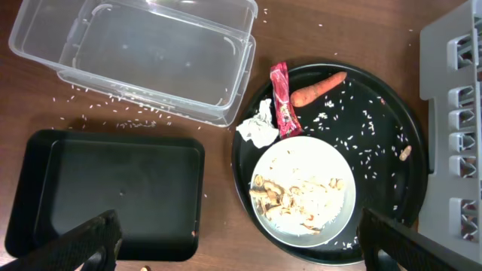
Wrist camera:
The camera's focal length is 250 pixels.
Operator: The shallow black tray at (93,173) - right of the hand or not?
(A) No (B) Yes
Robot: (A)
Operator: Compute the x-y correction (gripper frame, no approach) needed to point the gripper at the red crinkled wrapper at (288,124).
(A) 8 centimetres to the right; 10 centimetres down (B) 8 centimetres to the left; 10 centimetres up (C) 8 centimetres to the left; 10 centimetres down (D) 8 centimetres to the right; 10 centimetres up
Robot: (A)
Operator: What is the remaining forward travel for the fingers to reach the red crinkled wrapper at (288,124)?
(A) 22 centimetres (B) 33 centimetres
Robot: (B)
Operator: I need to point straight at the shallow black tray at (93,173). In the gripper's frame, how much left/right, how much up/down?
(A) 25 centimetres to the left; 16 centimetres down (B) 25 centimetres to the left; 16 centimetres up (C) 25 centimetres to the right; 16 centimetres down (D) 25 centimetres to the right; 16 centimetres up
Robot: (A)
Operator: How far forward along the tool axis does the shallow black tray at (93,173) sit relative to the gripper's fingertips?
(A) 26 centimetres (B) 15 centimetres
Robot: (A)
